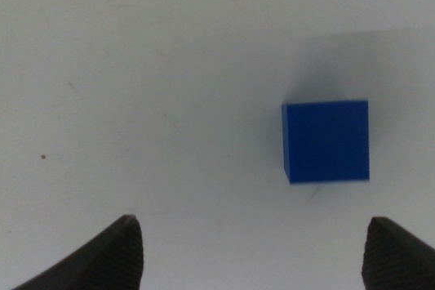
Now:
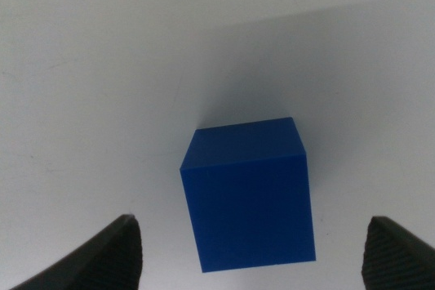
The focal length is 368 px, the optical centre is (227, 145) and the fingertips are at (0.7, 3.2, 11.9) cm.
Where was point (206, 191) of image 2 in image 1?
[301, 123]
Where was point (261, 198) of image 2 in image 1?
[335, 132]
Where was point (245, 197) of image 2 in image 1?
[325, 130]
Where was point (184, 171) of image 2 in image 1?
[288, 107]
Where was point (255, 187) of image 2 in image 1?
[332, 123]
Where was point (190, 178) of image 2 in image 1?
[292, 112]
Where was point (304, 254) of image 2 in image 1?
[360, 174]
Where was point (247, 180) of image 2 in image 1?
[328, 117]
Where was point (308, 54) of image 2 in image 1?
[361, 59]
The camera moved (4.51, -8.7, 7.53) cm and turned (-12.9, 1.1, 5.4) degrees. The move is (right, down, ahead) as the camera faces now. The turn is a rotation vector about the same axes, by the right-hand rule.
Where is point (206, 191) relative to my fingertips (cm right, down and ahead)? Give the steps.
Match in image 1: (301, 123)
Lens distortion: small
With the camera's turn undone = (301, 123) rotated by (12.9, -1.1, -5.4) degrees = (290, 31)
Shift in y = 31 - 191 = -160 px
Pixels from centre = 31 - 145 = -114 px
Depth = (focal length * move down - pixels from centre * move ahead) / shift = (368 * (-8.7) - (-114) * 7.53) / (-160) = (-3201.6 - (-858.42)) / (-160) = -2343.18 / (-160) = 14.6 cm
Right of the camera = (x - centre x) * depth / focal length = (206 - 227) * 14.6 / 368 = -0.8 cm
Down from the camera = (y - centre y) * depth / focal length = (191 - 145) * 14.6 / 368 = 1.8 cm
Offset = (right, down, depth) - fingertips = (-0.8, 1.8, 14.6) - (0.7, 3.2, 11.9) = (-1.5, -1.4, 2.7) cm
Between the fingers? no
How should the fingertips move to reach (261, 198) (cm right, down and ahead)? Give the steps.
Match in image 1: (335, 132)
Lens distortion: small
With the camera's turn undone = (335, 132) rotated by (12.9, -1.1, -5.4) degrees = (325, 37)
Shift in y = 37 - 198 = -161 px
Pixels from centre = 37 - 145 = -108 px
Depth = (focal length * move down - pixels from centre * move ahead) / shift = (368 * (-8.7) - (-108) * 7.53) / (-161) = (-3201.6 - (-813.24)) / (-161) = -2388.36 / (-161) = 14.8 cm
Right of the camera = (x - centre x) * depth / focal length = (261 - 227) * 14.8 / 368 = 1.4 cm
Down from the camera = (y - centre y) * depth / focal length = (198 - 145) * 14.8 / 368 = 2.1 cm
Offset = (right, down, depth) - fingertips = (1.4, 2.1, 14.8) - (0.7, 3.2, 11.9) = (0.7, -1.1, 2.9) cm
Between the fingers? no
